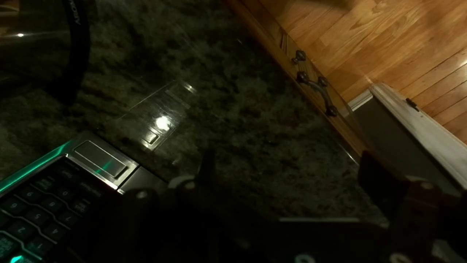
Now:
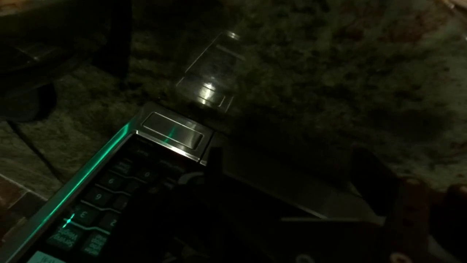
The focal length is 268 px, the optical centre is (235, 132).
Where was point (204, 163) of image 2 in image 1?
[121, 191]
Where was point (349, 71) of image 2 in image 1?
[250, 138]
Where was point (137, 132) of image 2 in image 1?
[67, 155]
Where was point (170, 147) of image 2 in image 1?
[94, 173]
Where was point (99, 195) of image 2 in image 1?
[15, 204]
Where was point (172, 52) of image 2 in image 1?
[116, 95]
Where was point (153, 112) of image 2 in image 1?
[87, 140]
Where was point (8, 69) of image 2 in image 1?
out of view
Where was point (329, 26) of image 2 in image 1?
[238, 103]
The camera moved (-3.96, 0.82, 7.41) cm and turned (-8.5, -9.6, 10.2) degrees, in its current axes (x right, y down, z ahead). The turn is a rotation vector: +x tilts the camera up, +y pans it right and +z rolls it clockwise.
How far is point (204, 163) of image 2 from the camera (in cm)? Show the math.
Same point in image 1: (121, 191)
Lens distortion: small
Without the rotation = (121, 191) rotated by (8.5, 9.6, -10.2) degrees = (181, 162)
Disparity in x = 181 - 204 = -23 px
Pixels from centre = 181 - 235 = -54 px
Depth = (focal length * move right - pixels from centre * move ahead) / disparity = (268 * (-3.96) - (-54) * 7.41) / (-23) = (-1061.28 - (-400.14)) / (-23) = -661.14 / (-23) = 28.7 cm
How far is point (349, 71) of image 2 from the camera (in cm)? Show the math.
Same point in image 1: (250, 138)
Lens distortion: small
Without the rotation = (250, 138) rotated by (8.5, 9.6, -10.2) degrees = (293, 91)
Disparity in x = 293 - 349 = -56 px
Pixels from centre = 293 - 235 = 58 px
Depth = (focal length * move right - pixels from centre * move ahead) / disparity = (268 * (-3.96) - 58 * 7.41) / (-56) = (-1061.28 - 429.78) / (-56) = -1491.06 / (-56) = 26.6 cm
